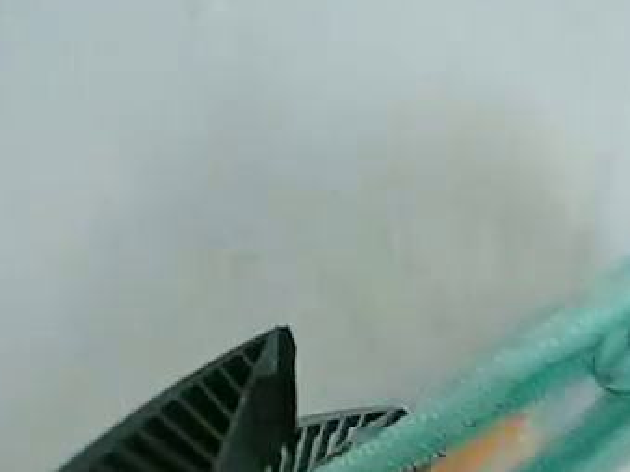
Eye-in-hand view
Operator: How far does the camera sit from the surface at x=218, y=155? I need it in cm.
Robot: 40.4 cm
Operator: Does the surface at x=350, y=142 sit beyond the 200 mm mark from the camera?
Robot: yes
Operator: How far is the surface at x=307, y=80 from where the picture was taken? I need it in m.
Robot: 0.397 m
